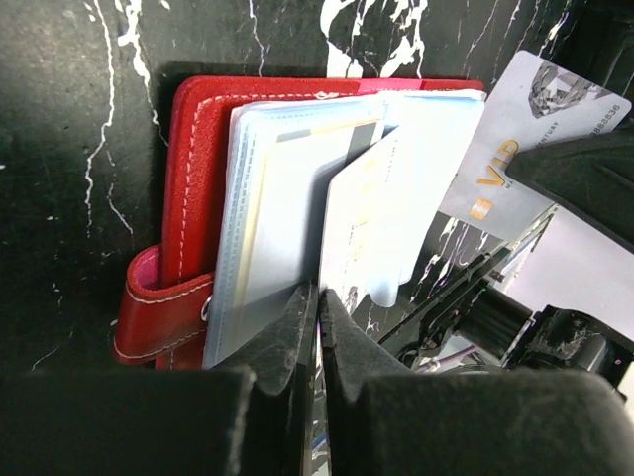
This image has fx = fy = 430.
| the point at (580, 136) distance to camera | 18.9 cm |
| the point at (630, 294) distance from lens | 59.8 cm |
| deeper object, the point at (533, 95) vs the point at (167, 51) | The point at (533, 95) |
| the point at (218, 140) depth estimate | 9.4 cm |
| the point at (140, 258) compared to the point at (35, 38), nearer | The point at (35, 38) |
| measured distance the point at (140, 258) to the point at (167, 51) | 4.4 cm |
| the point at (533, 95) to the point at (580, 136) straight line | 2.8 cm |
